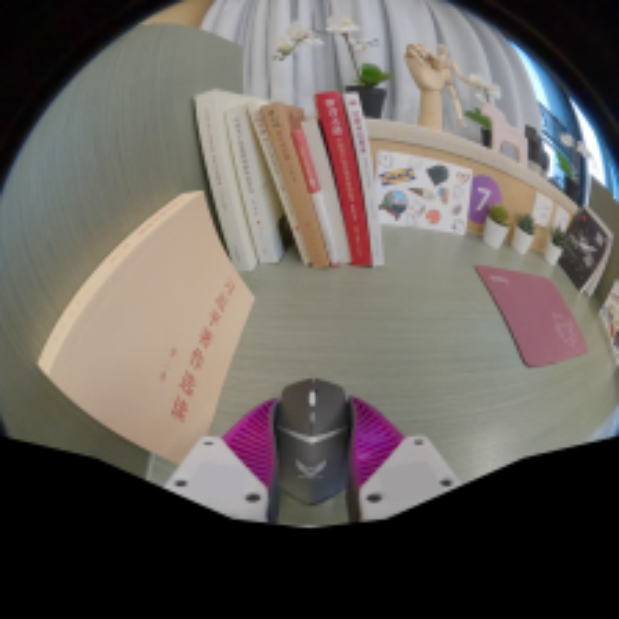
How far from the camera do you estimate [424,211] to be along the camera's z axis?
1.376ft

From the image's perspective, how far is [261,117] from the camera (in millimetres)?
203

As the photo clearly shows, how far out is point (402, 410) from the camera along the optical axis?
19.3 centimetres

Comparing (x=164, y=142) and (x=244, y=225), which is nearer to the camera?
(x=164, y=142)

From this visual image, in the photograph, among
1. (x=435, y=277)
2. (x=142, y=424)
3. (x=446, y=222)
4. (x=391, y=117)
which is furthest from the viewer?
(x=391, y=117)

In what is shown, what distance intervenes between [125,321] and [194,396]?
0.291 feet

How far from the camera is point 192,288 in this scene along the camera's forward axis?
195mm

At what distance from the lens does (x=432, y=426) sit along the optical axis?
17.7cm

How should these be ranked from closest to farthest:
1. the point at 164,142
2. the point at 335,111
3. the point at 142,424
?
the point at 142,424
the point at 164,142
the point at 335,111

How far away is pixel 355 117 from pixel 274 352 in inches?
10.81

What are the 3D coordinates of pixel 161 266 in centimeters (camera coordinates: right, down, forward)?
(-11.4, -3.2, 15.9)

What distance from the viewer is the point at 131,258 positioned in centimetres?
12.7

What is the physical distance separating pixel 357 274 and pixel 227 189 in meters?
0.208

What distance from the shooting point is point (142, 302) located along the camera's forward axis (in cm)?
13.7

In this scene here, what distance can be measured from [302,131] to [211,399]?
0.296 m

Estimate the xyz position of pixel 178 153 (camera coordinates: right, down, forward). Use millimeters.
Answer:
(-138, -163, 184)

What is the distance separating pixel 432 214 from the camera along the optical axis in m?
0.420

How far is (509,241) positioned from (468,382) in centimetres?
47.3

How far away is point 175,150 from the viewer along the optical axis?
0.179m

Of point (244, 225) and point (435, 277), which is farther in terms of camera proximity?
point (435, 277)

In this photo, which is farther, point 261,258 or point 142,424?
point 261,258

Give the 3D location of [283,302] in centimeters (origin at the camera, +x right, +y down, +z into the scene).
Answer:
(-3.3, -0.8, 29.8)

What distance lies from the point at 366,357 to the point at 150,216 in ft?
0.812
